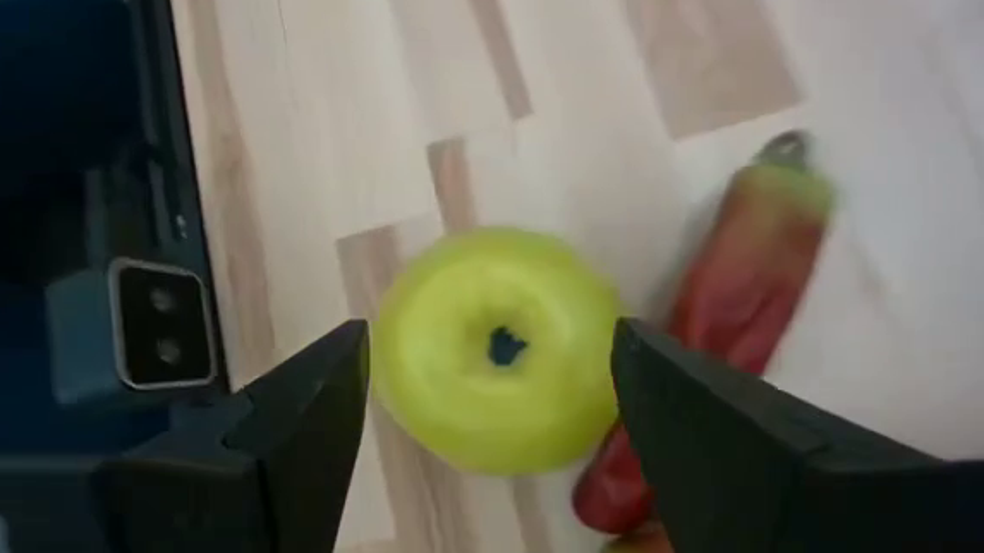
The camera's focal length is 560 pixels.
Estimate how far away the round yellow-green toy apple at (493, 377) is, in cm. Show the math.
Physical size ≈ 6.9 cm
Edges: (487, 471), (503, 229)
Size in the image = sqrt((503 - 487)^2 + (471 - 229)^2) = 243 px
Distance from the camera = focal length * physical size / size in the image = 560 * 6.9 / 243 = 15.9 cm
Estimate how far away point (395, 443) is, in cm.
20.1
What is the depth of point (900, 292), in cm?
17.4
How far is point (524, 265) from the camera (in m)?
0.157
